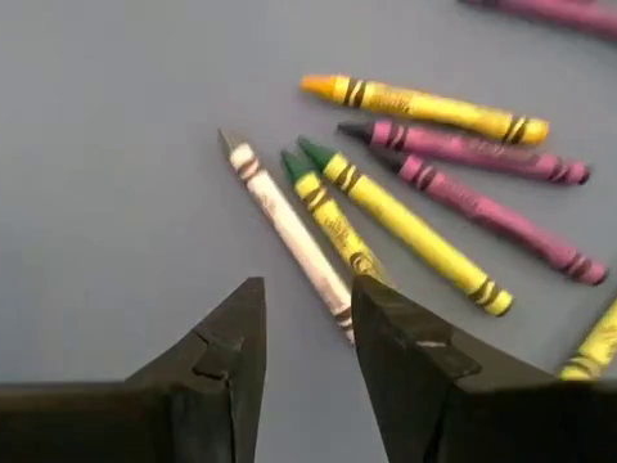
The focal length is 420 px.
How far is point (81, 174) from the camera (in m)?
0.150
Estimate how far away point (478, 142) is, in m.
0.152
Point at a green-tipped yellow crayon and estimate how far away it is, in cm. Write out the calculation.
Location: (404, 224)
Edge pixels: (300, 137), (506, 310)
Span in pixels = √((506 - 300)² + (310 - 137)²) = 269 px
Actual span ≈ 9.2 cm
Depth = focal length · actual span / span in pixels = 420 · 9.2 / 269 = 14.4 cm
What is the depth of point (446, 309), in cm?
14.4
